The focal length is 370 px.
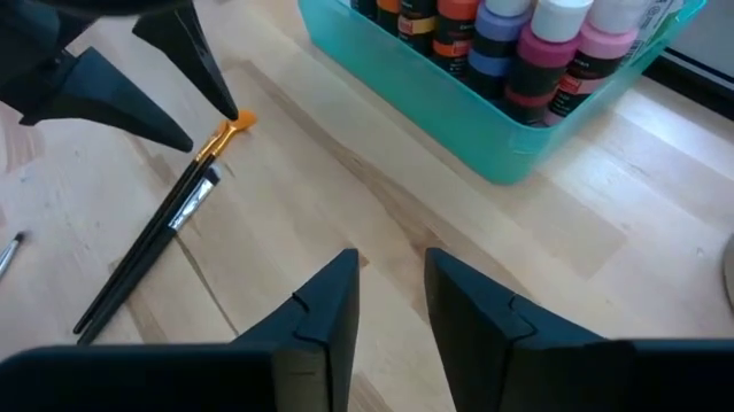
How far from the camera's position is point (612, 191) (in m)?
0.250

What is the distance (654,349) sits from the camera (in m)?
0.036

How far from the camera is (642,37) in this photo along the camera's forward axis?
0.737ft

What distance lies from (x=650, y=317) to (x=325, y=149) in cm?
22.8

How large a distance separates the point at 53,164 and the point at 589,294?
389 millimetres

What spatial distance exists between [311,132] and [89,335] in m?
0.193

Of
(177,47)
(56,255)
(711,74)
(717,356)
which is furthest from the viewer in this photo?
(711,74)

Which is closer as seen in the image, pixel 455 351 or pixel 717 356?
pixel 717 356

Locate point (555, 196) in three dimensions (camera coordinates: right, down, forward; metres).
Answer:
(0.126, -0.006, 0.250)

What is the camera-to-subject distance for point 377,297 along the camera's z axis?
0.726 feet

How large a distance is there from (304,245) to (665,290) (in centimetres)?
21.5

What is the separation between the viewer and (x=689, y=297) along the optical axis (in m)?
0.212

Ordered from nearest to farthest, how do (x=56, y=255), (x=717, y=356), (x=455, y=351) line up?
(x=717, y=356) < (x=455, y=351) < (x=56, y=255)

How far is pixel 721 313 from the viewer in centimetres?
20.7

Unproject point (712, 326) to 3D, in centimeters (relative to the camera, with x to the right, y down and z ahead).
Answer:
(18.9, 6.6, 20.4)

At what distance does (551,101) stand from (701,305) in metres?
0.148

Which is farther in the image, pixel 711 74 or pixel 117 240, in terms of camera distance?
pixel 711 74

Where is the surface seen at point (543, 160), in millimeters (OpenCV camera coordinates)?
(125, -33, 265)

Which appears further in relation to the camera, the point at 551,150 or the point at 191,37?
the point at 551,150

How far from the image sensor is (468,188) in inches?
10.10

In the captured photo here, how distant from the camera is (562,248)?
0.759ft

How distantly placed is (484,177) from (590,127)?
96 millimetres

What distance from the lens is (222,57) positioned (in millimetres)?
341
